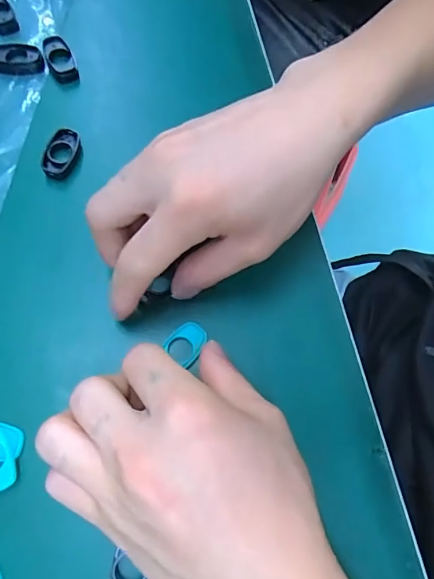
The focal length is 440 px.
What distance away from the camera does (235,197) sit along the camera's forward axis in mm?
182

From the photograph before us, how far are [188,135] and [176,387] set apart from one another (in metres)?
0.107

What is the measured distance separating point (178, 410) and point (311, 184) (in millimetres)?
115

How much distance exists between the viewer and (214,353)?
0.707ft

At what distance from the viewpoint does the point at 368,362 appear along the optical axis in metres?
0.346

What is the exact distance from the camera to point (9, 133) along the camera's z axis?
282 millimetres

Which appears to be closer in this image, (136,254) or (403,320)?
(136,254)

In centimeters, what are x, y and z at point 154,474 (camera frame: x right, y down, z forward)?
(-2.2, 6.4, 14.9)

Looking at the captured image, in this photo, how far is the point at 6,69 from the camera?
0.967 feet

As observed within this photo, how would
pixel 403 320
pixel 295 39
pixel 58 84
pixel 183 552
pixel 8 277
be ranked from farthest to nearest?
pixel 295 39 → pixel 403 320 → pixel 58 84 → pixel 8 277 → pixel 183 552

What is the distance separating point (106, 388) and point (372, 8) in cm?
53.4

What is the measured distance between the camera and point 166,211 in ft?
0.598

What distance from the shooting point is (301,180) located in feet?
0.647

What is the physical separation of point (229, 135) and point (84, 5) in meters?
0.230

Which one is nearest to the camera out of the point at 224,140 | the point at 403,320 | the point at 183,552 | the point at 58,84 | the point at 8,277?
the point at 183,552

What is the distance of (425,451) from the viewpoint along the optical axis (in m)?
0.288

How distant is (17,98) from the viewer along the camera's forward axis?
0.952 feet

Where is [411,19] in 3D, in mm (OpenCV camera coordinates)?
(104, -144, 248)

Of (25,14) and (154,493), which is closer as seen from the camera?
(154,493)

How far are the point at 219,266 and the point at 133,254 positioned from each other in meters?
0.045

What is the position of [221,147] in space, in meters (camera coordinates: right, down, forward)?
(0.002, -0.058, 0.186)

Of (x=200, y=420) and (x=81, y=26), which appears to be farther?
(x=81, y=26)

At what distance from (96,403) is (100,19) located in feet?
0.987
